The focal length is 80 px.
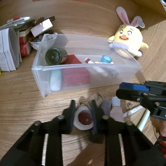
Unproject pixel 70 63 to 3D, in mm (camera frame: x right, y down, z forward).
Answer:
(-33, -51, 201)

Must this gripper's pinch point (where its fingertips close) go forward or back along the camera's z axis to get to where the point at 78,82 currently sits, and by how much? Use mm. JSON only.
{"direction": "forward", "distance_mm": 19}

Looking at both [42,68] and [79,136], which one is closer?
[42,68]

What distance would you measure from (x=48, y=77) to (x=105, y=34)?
0.390 m

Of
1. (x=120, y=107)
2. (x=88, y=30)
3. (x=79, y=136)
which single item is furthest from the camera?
(x=88, y=30)

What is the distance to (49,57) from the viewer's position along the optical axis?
15.5 centimetres

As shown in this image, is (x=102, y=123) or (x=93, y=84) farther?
(x=93, y=84)

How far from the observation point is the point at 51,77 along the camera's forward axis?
11.5cm

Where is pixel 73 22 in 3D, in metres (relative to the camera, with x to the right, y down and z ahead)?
(-0.040, -0.261, 0.260)

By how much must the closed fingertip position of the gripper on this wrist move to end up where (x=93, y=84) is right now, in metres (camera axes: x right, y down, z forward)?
(0.023, -0.030, 0.045)

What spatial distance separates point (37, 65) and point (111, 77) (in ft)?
0.498

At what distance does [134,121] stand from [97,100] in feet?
0.373

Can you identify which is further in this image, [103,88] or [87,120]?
[103,88]

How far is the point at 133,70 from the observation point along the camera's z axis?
0.566 feet

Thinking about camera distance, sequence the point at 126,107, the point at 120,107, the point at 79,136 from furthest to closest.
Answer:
the point at 126,107 > the point at 120,107 > the point at 79,136

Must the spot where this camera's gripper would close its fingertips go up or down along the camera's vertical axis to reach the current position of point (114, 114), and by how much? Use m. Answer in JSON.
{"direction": "down", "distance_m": 0.026}

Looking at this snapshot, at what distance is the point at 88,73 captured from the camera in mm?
136

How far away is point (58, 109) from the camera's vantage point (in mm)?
139

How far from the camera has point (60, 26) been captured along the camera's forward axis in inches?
10.17

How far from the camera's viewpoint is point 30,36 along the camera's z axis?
0.624 ft

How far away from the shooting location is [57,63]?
6.33 inches

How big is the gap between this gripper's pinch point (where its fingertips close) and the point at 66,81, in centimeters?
4.7

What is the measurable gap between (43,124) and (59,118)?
0.065ft

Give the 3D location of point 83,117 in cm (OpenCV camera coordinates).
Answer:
(0.0, 5.3, 11.2)

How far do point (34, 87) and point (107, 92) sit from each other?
176 millimetres

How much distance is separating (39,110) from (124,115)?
17.5cm

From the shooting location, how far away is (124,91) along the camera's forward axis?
0.360 feet
